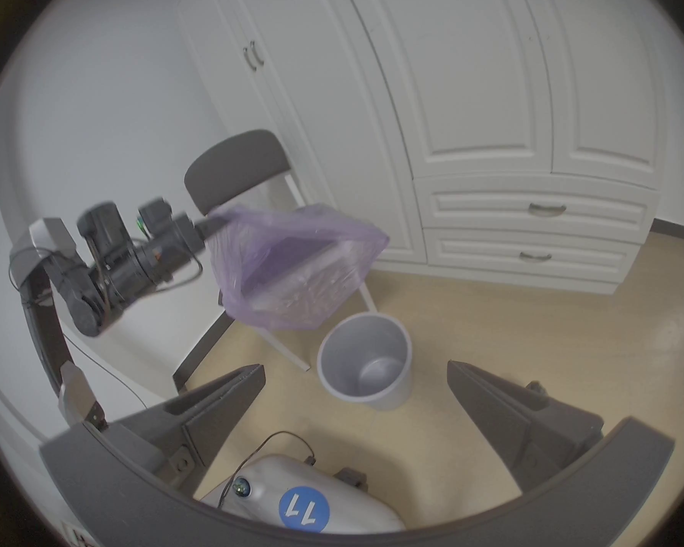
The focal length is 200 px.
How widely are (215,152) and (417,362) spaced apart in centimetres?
100.5

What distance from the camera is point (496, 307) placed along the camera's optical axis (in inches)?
23.18

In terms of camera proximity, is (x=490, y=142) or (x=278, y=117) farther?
(x=278, y=117)

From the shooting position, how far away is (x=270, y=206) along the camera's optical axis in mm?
1039

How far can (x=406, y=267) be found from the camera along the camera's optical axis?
2.843ft

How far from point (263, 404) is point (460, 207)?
99.3 cm

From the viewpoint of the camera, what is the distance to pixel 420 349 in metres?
0.61

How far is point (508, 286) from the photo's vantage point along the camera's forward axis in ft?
2.02

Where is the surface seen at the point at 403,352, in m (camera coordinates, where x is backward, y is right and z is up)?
(-0.502, 0.165, -0.214)

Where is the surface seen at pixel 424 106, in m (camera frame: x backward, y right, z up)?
(-0.383, 0.207, 0.425)

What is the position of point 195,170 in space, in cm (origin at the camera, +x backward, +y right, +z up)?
(-56.3, -52.9, 36.4)

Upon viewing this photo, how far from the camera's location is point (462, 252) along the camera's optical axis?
646mm

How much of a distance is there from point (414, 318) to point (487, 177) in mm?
528

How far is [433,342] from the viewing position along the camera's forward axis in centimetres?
61.2

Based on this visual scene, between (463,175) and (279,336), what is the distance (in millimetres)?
961

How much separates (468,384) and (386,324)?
444 millimetres

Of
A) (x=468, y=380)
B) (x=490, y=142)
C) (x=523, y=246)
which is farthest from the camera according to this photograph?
(x=523, y=246)

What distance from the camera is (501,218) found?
1.558 feet

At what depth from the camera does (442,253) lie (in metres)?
0.70

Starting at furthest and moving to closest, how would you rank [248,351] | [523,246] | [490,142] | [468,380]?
1. [248,351]
2. [523,246]
3. [490,142]
4. [468,380]

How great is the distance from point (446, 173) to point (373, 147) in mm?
235

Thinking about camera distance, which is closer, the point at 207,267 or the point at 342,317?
the point at 342,317

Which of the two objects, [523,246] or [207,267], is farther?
[207,267]
